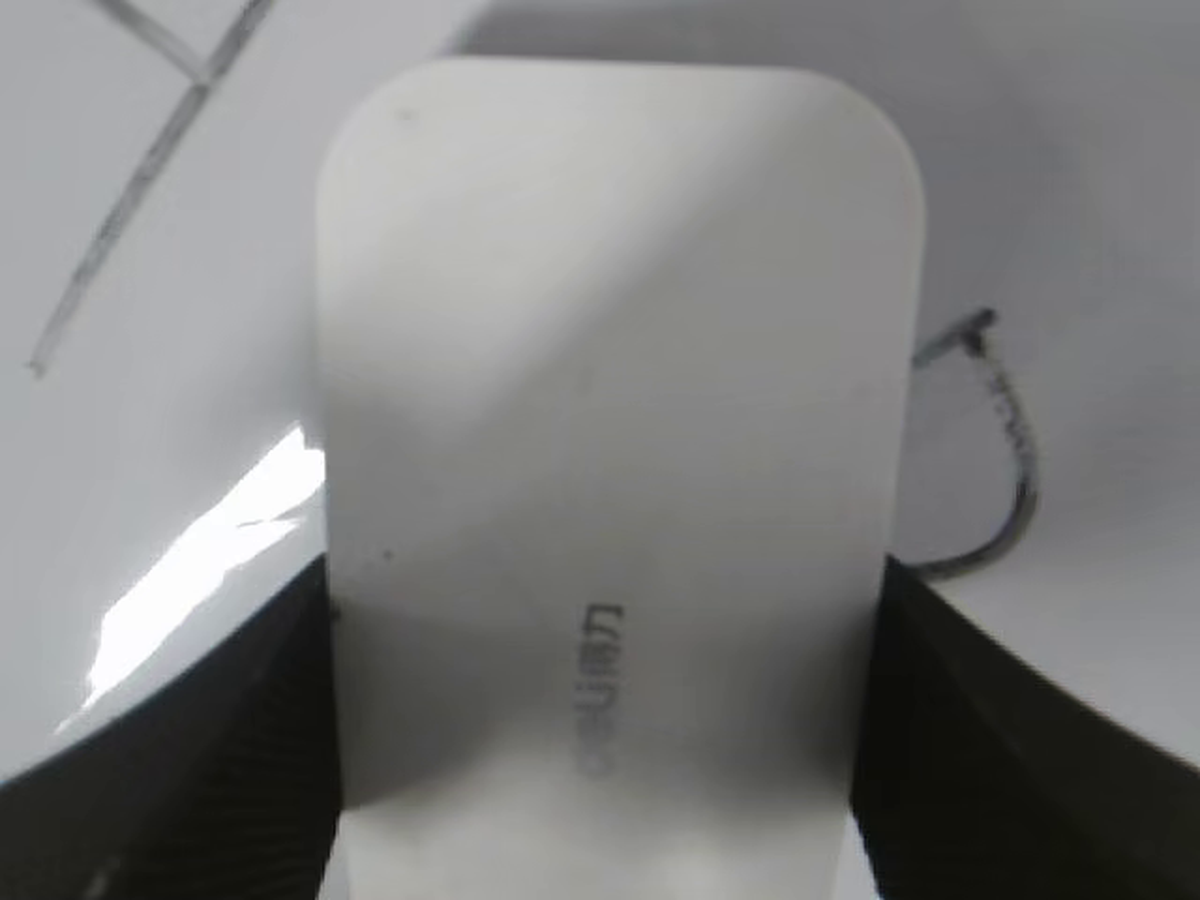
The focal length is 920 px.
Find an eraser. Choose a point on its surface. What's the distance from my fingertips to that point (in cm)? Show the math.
Where the fingertips would meet: at (595, 608), depth ≈ 12.1 cm
Eraser: at (610, 430), depth ≈ 9.5 cm
Ahead = object depth − fingertip depth = 9.5 − 12.1 = -2.6 cm
Right of the fingertips ≈ 0.2 cm
Down from the fingertips ≈ -2.4 cm
Straight-line distance = √(ahead² + right² + down²) = √((-2.6)² + 0.2² + (-2.4)²) = 3.5 cm
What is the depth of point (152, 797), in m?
0.068
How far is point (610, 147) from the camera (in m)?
0.090
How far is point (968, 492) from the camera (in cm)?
14.5
